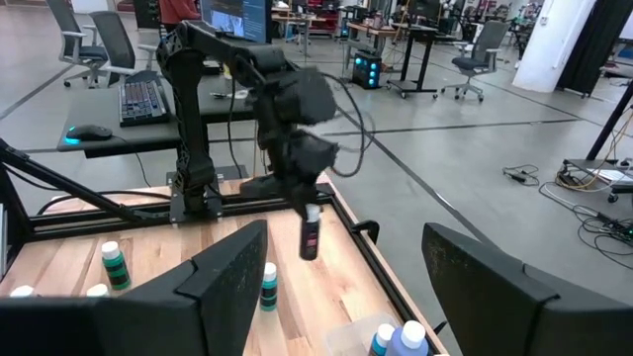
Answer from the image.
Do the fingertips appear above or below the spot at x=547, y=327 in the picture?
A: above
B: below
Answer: A: above
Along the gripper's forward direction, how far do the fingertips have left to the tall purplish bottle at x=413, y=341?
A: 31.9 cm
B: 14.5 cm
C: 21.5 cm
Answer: C: 21.5 cm
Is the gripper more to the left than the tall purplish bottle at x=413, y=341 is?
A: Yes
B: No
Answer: A: Yes
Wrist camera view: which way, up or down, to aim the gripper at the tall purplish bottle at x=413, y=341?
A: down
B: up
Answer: A: down
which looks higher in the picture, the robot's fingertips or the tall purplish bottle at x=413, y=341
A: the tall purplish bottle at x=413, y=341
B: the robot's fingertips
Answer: B: the robot's fingertips
